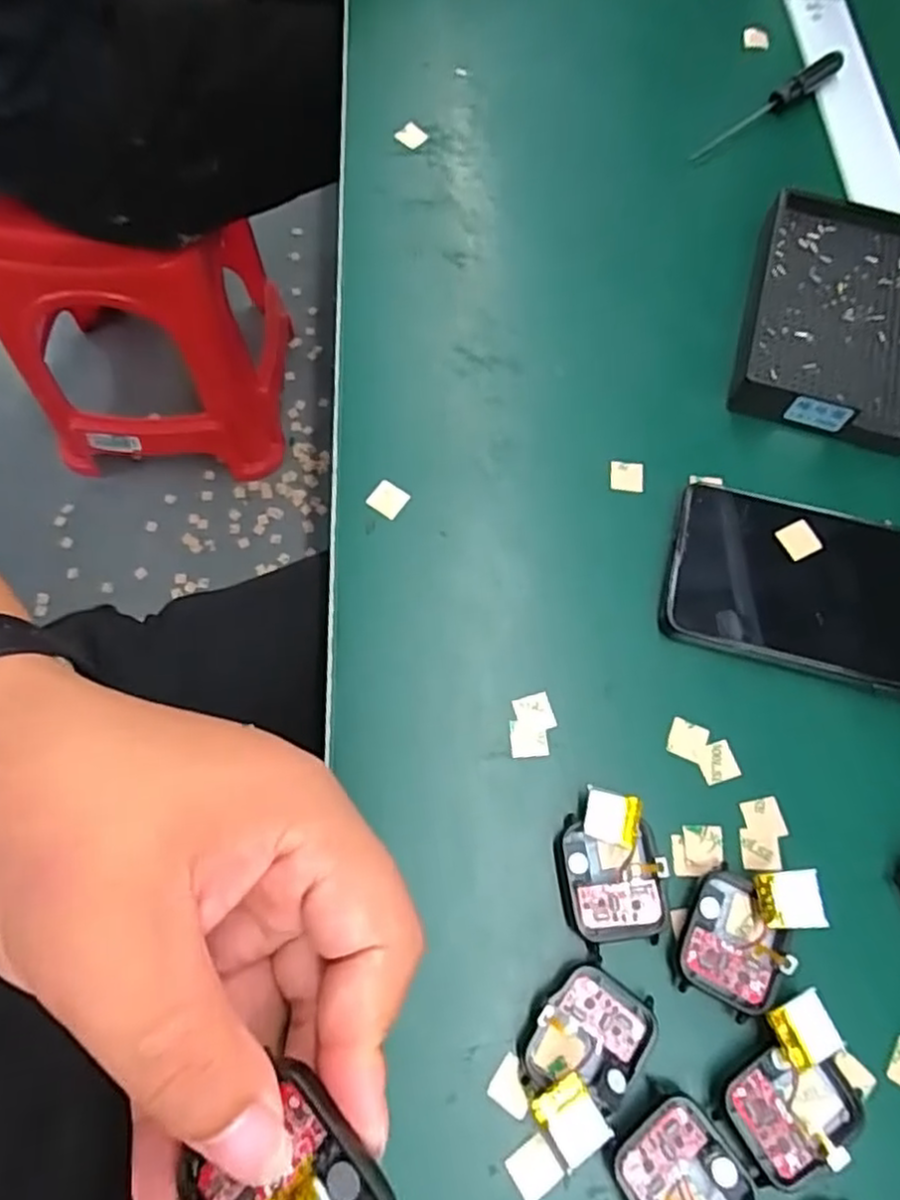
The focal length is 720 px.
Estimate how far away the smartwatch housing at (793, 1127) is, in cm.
24.9
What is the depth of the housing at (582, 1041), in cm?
25.4
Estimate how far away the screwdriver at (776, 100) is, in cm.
44.1
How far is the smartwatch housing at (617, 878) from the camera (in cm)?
27.5
